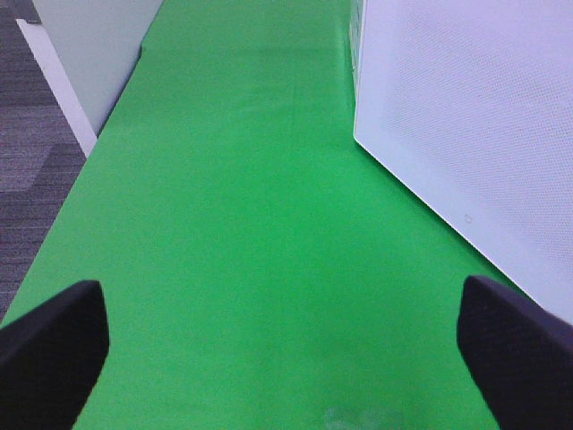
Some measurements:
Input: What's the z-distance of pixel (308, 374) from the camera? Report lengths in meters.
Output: 0.361
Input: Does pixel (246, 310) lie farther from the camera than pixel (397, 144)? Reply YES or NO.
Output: NO.
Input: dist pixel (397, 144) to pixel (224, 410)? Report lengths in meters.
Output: 0.303
